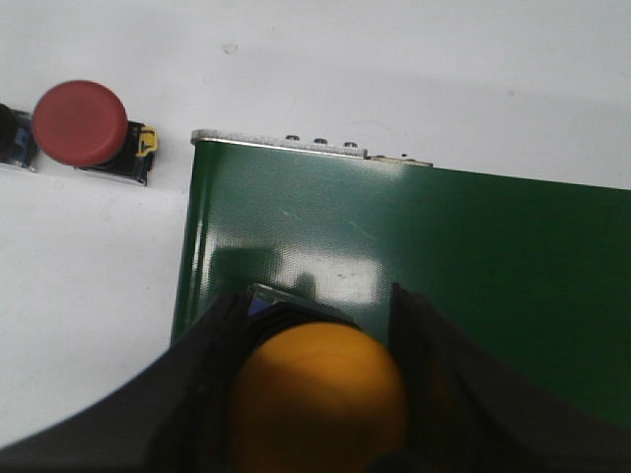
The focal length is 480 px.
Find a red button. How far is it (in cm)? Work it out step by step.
Pixel: (80, 117)
Edge pixels: (80, 81), (80, 166)
Size in the image = 166 - 81 = 85 px
Physical size ≈ 3.7 cm
Distance = focal length · physical size / size in the image = 480 · 3.7 / 85 = 20.9 cm
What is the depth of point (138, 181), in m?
0.26
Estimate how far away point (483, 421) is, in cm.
7.2
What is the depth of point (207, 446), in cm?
8.8
